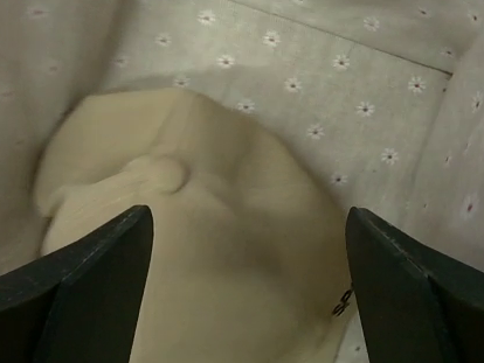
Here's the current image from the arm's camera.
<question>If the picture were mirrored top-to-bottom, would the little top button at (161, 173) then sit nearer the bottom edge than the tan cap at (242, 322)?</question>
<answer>Yes.</answer>
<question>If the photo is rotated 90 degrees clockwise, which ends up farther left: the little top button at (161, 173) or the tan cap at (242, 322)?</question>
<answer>The tan cap.</answer>
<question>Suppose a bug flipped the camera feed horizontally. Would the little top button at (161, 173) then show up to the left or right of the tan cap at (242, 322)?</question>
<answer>Right.</answer>
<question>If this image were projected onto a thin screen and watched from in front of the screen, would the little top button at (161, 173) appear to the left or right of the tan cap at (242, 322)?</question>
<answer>Left.</answer>
